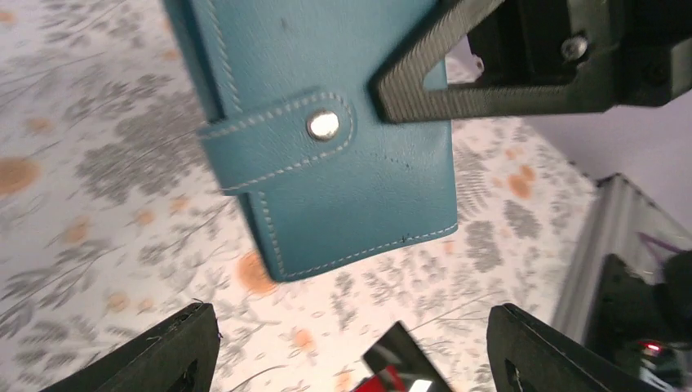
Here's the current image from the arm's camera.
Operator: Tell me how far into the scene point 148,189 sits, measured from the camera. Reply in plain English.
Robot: It's roughly 30.2 centimeters from the lens.
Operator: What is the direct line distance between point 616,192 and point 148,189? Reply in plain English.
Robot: About 69.5 centimeters.
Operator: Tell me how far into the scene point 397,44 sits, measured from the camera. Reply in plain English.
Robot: Depth: 11.1 centimeters.
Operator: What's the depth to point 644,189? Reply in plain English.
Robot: The camera is 62.1 centimeters from point 644,189.
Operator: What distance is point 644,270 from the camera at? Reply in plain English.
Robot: Its depth is about 51.3 centimeters.
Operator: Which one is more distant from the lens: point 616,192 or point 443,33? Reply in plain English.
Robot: That's point 616,192.
